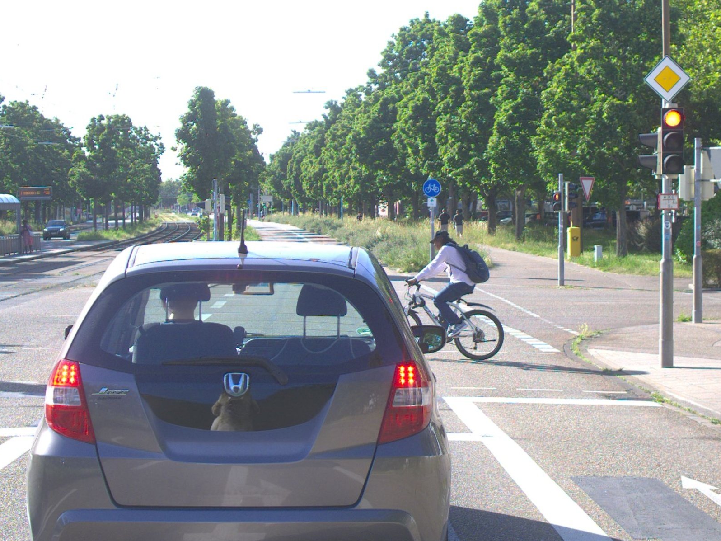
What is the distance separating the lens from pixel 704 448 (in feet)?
39.7

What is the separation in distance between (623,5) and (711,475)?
147ft

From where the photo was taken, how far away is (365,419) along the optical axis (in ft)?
18.8

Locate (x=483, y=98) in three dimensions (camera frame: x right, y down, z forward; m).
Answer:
(5.97, -8.33, 75.47)

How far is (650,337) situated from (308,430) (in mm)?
19490

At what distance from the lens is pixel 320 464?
573 centimetres

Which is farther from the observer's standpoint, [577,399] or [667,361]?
[667,361]

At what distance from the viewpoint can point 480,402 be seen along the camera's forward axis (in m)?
15.1

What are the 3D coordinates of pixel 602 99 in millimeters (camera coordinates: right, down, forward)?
(8316, -5853, 53334)

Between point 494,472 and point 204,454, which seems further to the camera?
point 494,472

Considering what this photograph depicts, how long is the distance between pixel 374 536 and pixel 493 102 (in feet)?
231

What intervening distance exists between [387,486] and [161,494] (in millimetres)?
840

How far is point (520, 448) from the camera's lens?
1176cm

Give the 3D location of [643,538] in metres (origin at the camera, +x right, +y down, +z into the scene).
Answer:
(1.50, 1.42, 8.26)

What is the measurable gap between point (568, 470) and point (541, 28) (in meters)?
57.9

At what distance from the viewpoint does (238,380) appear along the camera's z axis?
7.30 meters

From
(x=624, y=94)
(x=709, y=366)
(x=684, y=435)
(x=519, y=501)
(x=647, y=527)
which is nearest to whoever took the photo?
(x=647, y=527)

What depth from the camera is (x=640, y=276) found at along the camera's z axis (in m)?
48.4

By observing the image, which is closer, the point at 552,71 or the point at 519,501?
the point at 519,501

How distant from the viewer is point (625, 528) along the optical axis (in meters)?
8.49

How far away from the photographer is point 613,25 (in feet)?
177

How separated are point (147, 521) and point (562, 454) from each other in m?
6.18

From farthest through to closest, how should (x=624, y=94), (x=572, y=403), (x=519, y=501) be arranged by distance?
(x=624, y=94), (x=572, y=403), (x=519, y=501)
